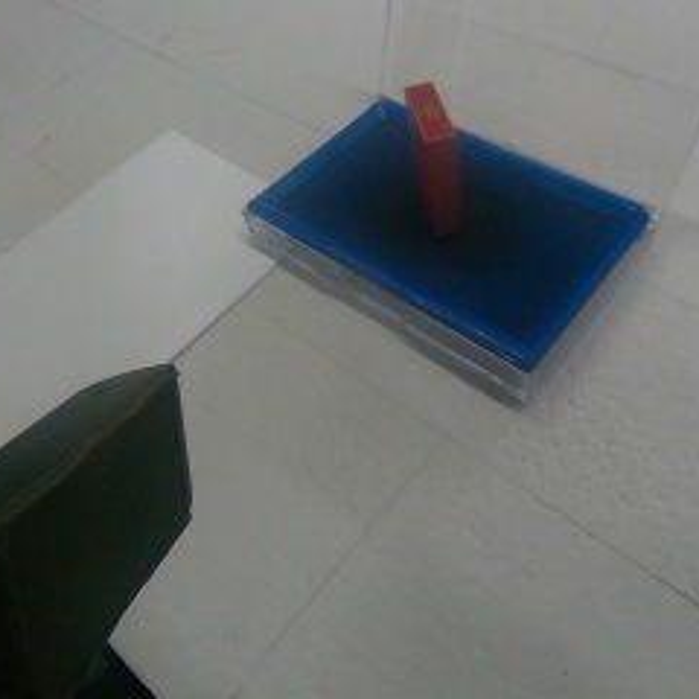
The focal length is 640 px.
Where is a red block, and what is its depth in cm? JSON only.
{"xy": [435, 155], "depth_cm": 20.0}
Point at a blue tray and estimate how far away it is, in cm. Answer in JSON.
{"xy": [551, 275], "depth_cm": 21.9}
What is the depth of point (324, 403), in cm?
21.7
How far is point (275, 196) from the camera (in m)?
0.251
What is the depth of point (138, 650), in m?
0.176
